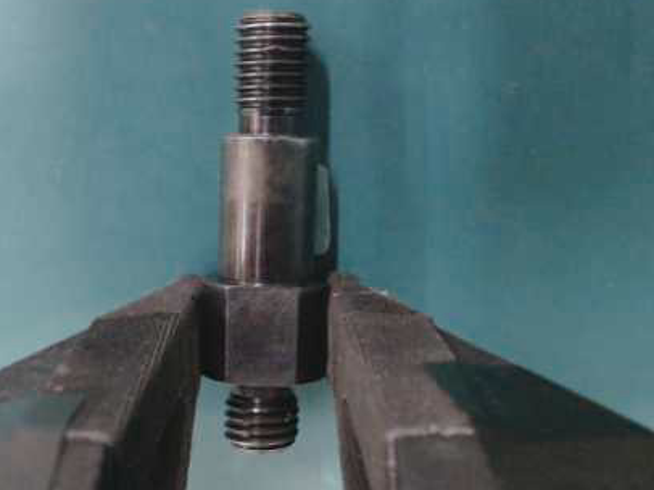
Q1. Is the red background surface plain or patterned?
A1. It is blue-green, not red, and mostly plain.

Q2. Looking at this photo, what's the depth of the surface at (559, 184)? Reply in plain English.
A2. The camera is 0.167 m from the surface at (559, 184).

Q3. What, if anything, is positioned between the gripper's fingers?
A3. The gripper's fingers are on either side of the hexagonal section of a dark metal part with threaded ends.

Q4. The shaft at (266, 220) is how far from the camera? Reply in plain English.
A4. Around 0.160 m.

Q5. Say the depth of the surface at (206, 189). Reply in plain English.
A5. The surface at (206, 189) sits about 0.166 m away.

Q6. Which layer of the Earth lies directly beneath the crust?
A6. The mantle.

Q7. Roughly how far is the shaft at (266, 220) from the surface at (409, 178) in the actual scene? Reply in plain English.
A7. They're about 0.025 m apart.

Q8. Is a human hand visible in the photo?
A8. No, there is no human hand in view.

